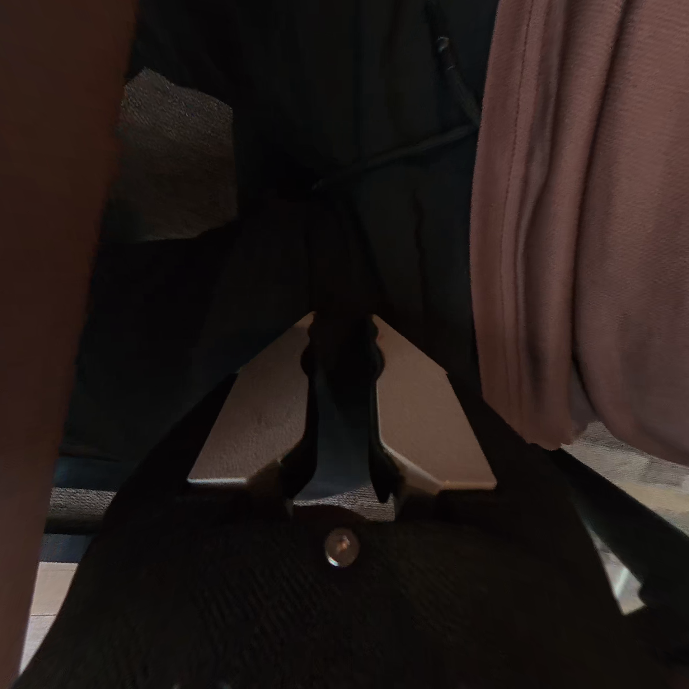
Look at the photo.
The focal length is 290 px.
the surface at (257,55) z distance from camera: 5 in
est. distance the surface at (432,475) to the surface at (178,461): 2 in
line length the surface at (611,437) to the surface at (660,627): 48 in
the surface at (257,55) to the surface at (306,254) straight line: 3 in
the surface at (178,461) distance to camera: 3 in
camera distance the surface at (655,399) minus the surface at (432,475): 3 in
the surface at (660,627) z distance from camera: 6 in
